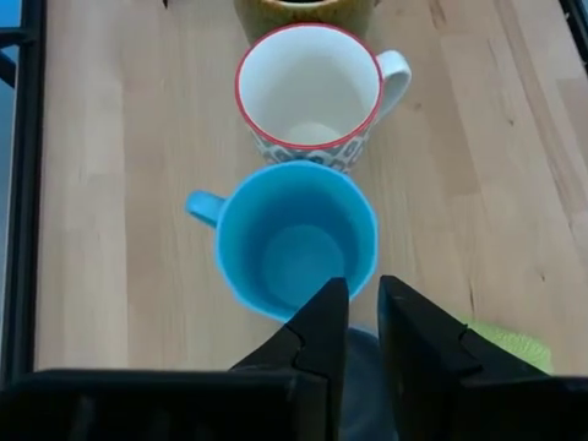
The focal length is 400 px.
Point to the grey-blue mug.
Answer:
[358,360]

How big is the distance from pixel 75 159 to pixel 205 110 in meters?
0.17

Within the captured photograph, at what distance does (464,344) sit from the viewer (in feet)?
0.21

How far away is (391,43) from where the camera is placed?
1.736 feet

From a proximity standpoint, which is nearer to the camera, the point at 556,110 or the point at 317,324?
the point at 317,324

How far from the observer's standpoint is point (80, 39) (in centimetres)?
55.9

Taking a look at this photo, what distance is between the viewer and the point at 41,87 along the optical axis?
0.54 meters

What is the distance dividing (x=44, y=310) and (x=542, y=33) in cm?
71.9

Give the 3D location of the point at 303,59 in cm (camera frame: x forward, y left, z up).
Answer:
(24.0, -0.6, 9.7)

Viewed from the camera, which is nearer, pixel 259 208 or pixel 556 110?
pixel 259 208

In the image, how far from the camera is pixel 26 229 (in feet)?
1.55

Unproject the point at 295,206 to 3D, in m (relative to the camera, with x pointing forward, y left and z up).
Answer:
(0.273, -0.002, 0.010)

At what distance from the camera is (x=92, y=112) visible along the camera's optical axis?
525mm

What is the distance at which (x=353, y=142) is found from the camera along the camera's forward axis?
23.0 centimetres

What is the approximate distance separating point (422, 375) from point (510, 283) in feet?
1.41

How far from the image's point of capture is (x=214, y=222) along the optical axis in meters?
0.23

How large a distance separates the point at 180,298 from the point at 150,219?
101 millimetres

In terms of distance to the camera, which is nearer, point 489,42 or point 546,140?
point 546,140
